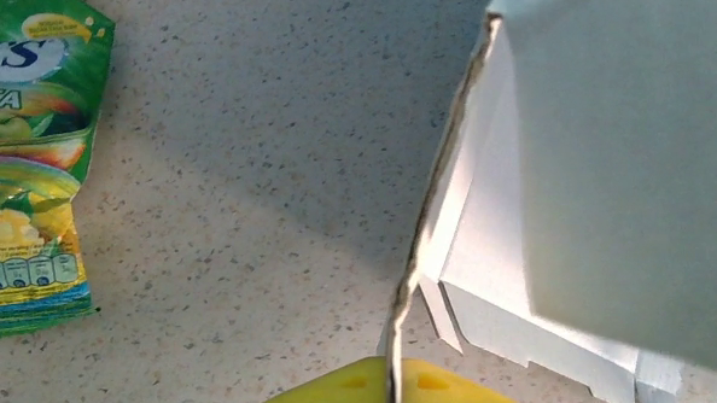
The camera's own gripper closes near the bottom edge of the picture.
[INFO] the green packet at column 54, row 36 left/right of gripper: left
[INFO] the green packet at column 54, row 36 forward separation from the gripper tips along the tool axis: 17.2 centimeters
